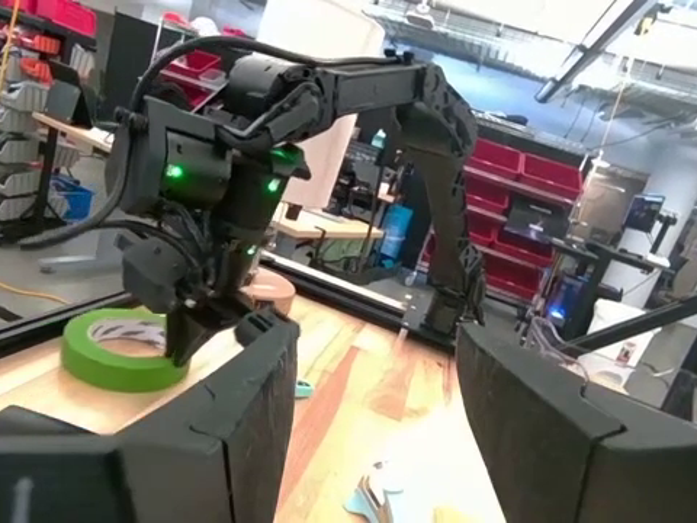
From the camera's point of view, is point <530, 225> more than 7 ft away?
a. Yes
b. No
a
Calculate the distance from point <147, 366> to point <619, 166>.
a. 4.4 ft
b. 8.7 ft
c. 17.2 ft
c
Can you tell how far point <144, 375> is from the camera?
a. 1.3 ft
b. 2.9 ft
a
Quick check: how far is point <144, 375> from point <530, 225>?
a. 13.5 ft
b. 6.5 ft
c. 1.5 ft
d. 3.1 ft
a
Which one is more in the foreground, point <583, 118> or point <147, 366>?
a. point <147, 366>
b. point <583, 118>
a
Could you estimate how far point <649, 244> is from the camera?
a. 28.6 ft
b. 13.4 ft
b
